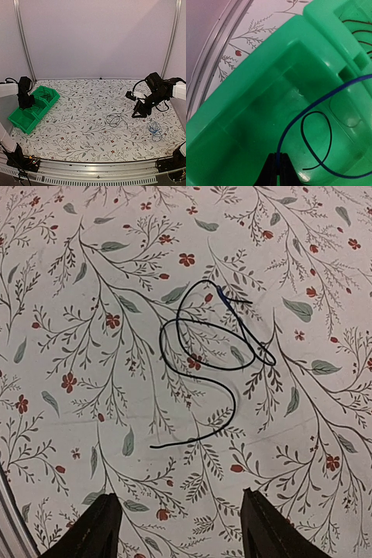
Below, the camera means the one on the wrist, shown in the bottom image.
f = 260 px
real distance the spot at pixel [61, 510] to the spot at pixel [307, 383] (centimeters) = 27.1
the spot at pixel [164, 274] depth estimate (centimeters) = 24.9
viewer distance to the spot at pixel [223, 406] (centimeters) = 22.8
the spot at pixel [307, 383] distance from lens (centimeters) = 22.6
